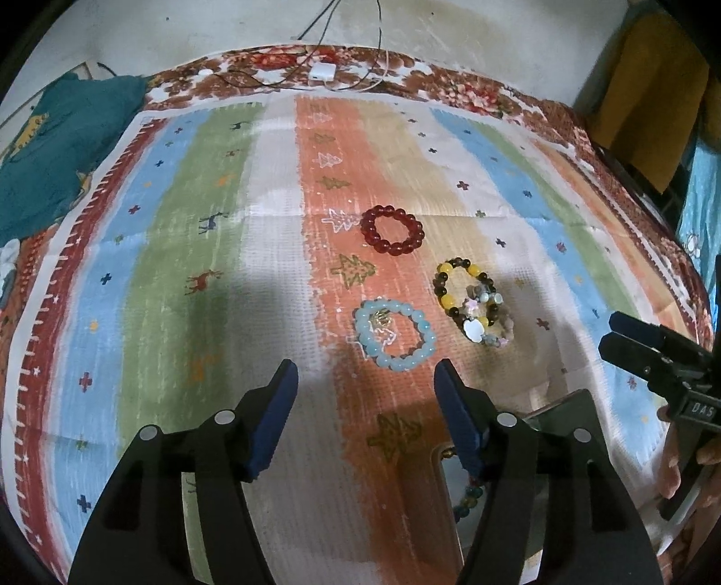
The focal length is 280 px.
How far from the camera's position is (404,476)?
166 mm

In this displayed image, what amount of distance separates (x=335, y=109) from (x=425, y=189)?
0.938 feet

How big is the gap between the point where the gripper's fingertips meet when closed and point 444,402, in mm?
44

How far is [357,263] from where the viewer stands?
263 mm

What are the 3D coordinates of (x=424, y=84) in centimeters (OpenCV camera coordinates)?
(17.4, -63.4, 63.1)

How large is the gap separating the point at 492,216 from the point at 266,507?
40.8cm

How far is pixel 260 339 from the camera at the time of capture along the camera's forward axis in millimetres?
204

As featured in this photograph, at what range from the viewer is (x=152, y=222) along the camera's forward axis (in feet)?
0.810

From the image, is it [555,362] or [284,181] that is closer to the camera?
[555,362]

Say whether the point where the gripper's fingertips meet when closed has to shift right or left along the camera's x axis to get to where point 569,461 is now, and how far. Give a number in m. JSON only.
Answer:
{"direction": "right", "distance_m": 0.060}

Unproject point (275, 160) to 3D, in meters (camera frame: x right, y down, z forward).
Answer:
(-0.125, -0.189, 0.335)

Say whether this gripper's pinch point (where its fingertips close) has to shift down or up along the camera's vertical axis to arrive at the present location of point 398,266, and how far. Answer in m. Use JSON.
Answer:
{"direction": "up", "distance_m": 0.065}

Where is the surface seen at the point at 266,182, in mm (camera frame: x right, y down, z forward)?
(-122, -143, 307)

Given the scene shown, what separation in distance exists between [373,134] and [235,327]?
39.3 centimetres

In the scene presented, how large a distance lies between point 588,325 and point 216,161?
0.557m

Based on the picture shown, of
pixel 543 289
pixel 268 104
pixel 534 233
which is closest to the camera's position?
pixel 543 289

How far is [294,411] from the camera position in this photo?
17.8cm

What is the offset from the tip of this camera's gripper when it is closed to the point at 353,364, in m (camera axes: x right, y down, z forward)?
(-0.009, 0.016, 0.076)

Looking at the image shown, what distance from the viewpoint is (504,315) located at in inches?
10.18

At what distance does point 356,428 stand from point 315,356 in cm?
6.2

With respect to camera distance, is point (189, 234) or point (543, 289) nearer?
point (189, 234)

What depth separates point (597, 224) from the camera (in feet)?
1.458

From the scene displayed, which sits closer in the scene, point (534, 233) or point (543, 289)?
point (543, 289)

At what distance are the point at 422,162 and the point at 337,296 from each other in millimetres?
285

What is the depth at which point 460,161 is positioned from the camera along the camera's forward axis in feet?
1.385

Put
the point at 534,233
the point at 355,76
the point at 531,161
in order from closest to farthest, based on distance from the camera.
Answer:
the point at 534,233 < the point at 531,161 < the point at 355,76

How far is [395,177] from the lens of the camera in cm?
35.6
